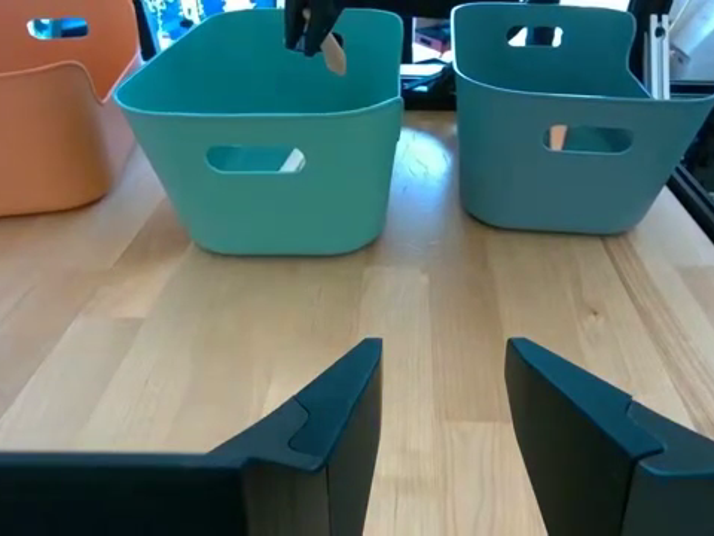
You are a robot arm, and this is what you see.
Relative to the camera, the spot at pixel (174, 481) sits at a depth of 36 mm.
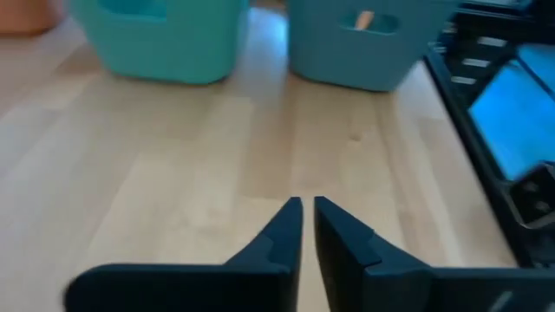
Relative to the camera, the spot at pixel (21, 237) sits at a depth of 200 mm.
